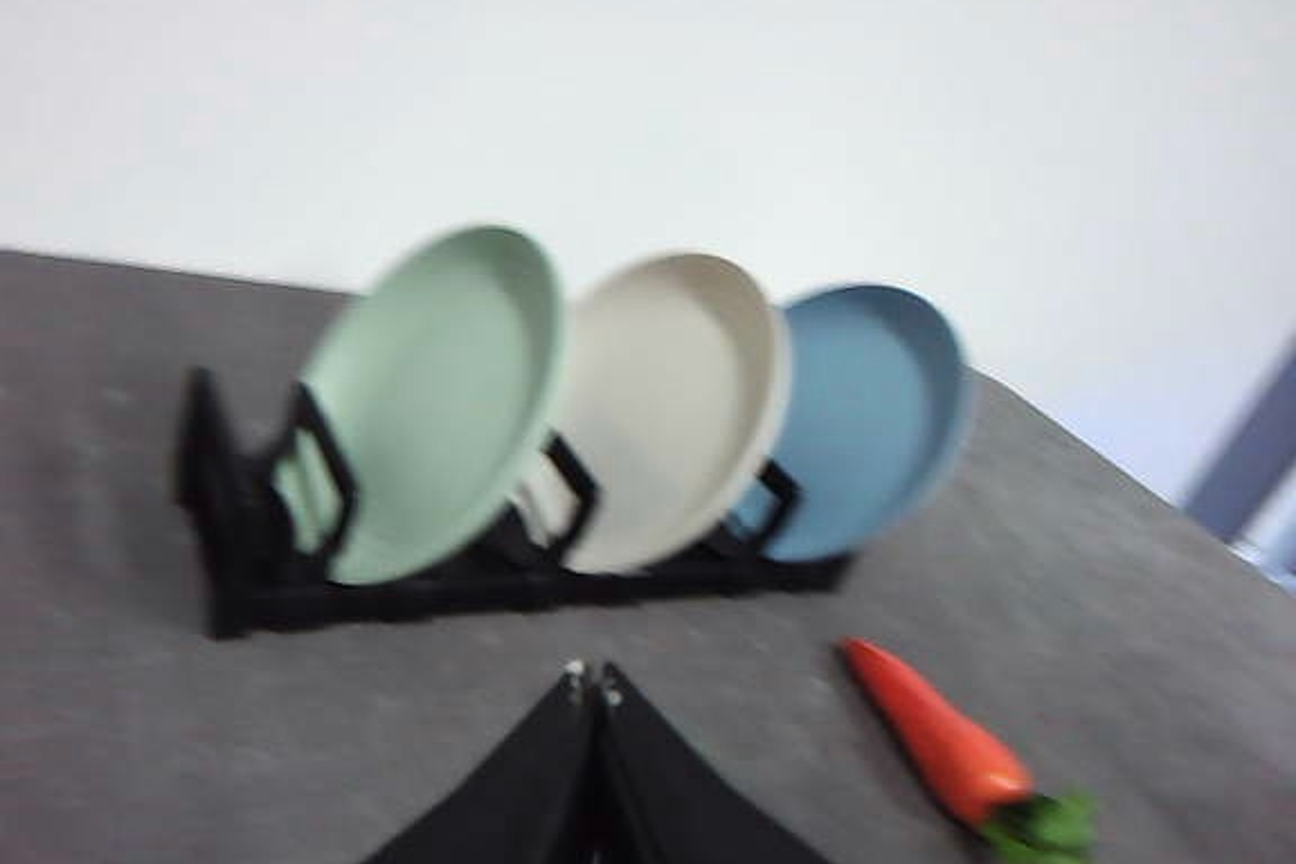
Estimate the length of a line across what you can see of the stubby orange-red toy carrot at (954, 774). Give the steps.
Physical size ≈ 4.2 cm
Edge pixels: (937, 799), (986, 732)
Size in the image = √((986 − 937)² + (799 − 732)²) = 83 px
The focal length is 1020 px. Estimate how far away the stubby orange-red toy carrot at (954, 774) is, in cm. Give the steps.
Distance from the camera = focal length × physical size ÷ size in the image = 1020 × 4.2 ÷ 83 = 51.6 cm
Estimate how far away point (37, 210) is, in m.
0.724
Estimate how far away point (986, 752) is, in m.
0.508
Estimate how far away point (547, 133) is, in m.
0.840
